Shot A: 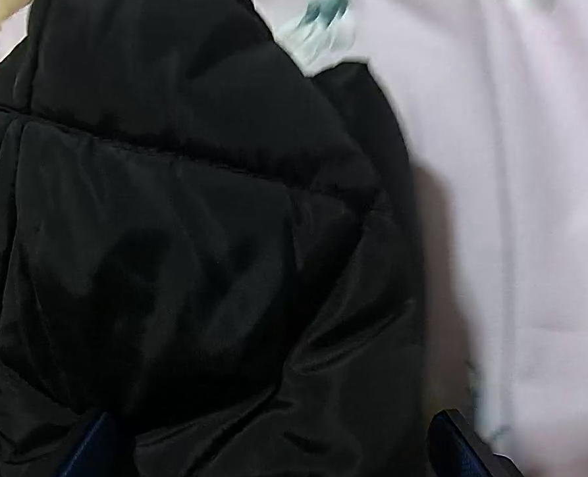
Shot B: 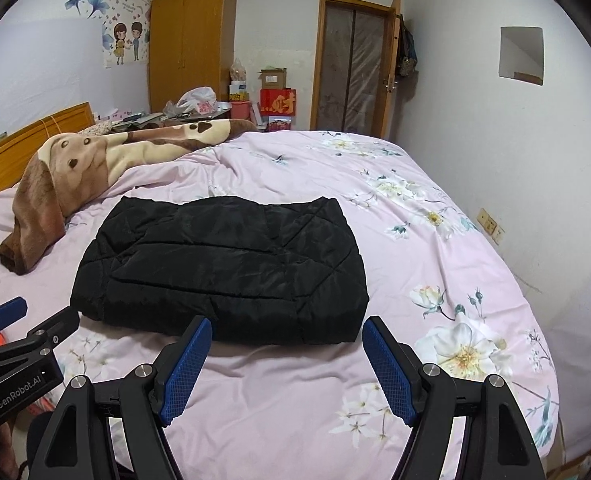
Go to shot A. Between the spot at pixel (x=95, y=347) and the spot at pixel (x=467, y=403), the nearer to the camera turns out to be the spot at pixel (x=95, y=347).
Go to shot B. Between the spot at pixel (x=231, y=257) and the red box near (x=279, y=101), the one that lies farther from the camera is the red box near (x=279, y=101).
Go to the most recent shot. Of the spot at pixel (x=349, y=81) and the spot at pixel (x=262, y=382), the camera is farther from the spot at pixel (x=349, y=81).
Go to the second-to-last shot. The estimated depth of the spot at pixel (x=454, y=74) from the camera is 16.6 cm.
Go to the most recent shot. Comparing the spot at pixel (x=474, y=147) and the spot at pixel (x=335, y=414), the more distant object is the spot at pixel (x=474, y=147).
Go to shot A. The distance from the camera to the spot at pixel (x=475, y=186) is 14.4 cm.
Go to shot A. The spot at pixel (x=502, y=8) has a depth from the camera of 16.4 cm.
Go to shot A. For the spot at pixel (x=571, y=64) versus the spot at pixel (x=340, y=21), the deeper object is the spot at pixel (x=340, y=21).
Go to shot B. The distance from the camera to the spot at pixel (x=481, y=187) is 122.9 cm.
